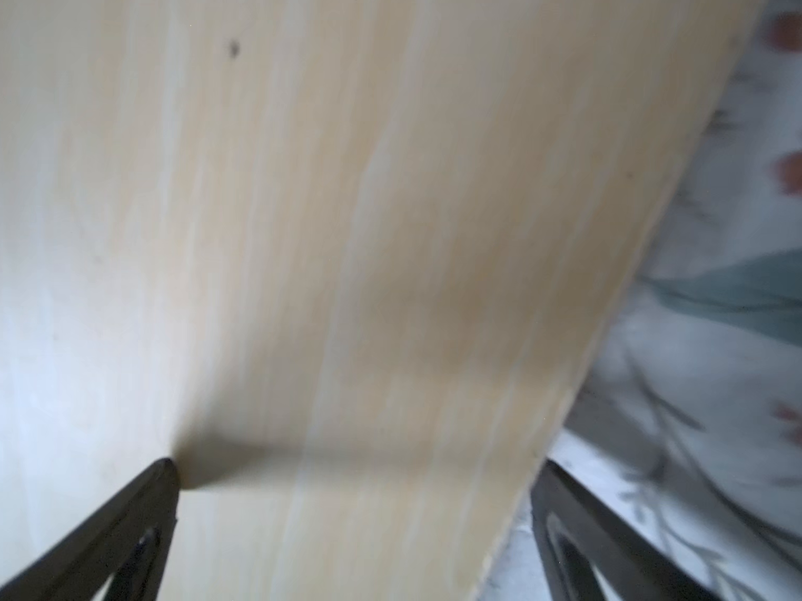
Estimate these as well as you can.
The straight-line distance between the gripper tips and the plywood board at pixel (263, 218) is 0.07 metres.
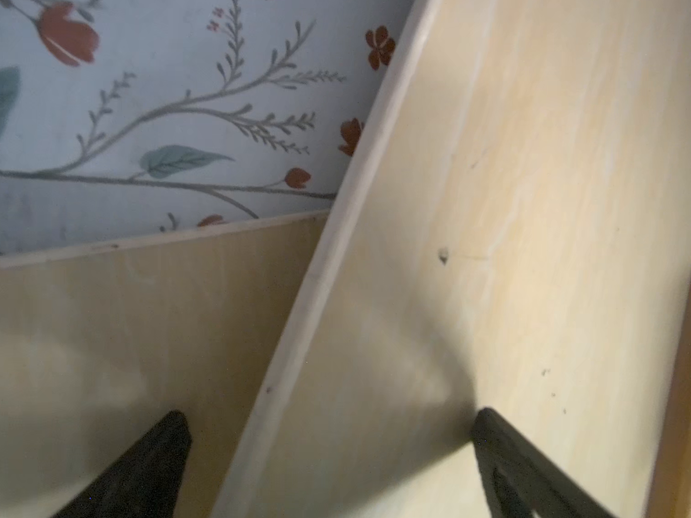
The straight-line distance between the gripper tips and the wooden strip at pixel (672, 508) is 0.25 metres.
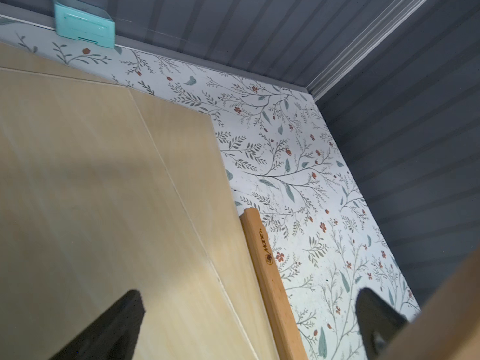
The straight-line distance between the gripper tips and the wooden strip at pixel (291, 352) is 0.14 metres.
